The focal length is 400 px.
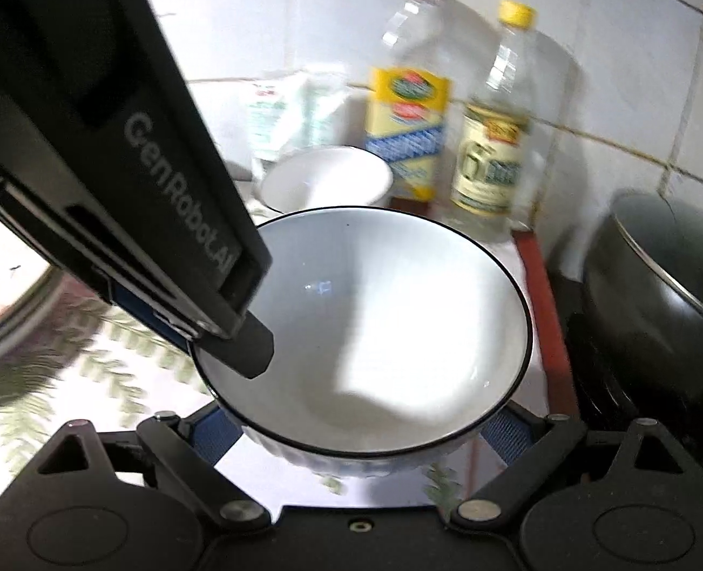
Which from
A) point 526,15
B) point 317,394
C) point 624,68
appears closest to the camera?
point 317,394

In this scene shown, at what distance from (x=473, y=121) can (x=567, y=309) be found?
0.695 ft

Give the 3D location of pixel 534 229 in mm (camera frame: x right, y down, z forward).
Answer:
(216, -69, 439)

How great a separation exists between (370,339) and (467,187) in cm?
26.5

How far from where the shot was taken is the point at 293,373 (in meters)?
0.16

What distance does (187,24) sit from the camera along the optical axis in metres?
0.38

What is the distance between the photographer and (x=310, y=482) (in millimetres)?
190

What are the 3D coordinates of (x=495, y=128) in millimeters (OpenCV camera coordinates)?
(131, -145, 332)

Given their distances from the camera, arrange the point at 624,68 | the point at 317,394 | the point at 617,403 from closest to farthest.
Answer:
the point at 317,394 → the point at 617,403 → the point at 624,68

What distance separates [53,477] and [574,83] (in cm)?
47.1

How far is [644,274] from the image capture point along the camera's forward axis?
0.22 meters

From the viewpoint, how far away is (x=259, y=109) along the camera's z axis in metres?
0.39

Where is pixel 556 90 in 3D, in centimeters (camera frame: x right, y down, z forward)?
(21.1, -20.6, 34.5)

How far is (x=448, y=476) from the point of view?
0.20m

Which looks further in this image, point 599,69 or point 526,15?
point 599,69

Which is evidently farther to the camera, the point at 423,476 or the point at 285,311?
the point at 423,476

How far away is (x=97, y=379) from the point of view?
227 millimetres

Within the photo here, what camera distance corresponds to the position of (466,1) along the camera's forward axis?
1.035 ft

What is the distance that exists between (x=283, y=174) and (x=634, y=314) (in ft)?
1.07

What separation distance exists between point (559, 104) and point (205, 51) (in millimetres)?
406

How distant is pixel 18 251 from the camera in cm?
29.5

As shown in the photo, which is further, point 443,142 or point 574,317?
point 443,142

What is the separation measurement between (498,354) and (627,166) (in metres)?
0.39
